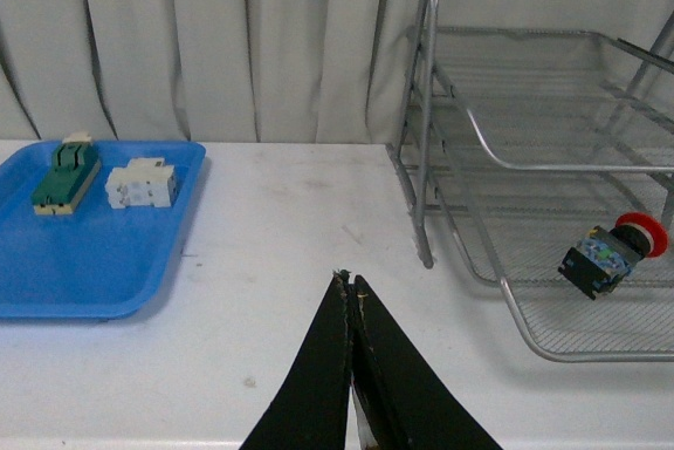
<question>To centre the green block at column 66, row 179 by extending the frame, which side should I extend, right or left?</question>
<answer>Left</answer>
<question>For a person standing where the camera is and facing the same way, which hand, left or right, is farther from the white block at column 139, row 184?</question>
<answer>Right</answer>
